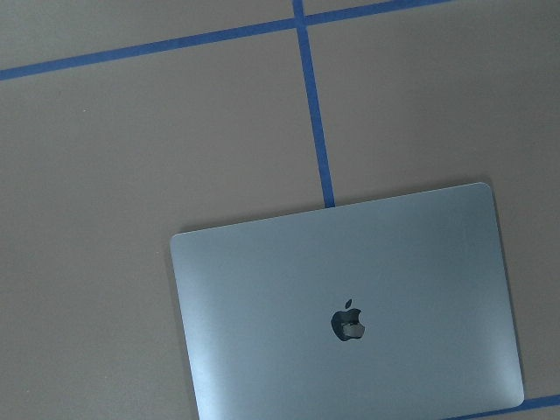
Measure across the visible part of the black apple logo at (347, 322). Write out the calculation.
Physical span ≈ 3.2 cm
Endpoints: (339, 312), (360, 337)
Apparent span = √((360 − 339)² + (337 − 312)²) = 33 px
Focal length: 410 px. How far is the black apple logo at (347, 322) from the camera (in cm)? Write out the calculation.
Depth = focal length × physical span / apparent span = 410 × 3.2 / 33 = 39.8 cm
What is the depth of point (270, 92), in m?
0.40
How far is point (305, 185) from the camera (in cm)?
39.6
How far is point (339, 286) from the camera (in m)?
0.39
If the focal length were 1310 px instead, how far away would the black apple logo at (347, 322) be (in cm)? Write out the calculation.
Depth = focal length × physical span / apparent span = 1310 × 3.2 / 33 = 127.0 cm
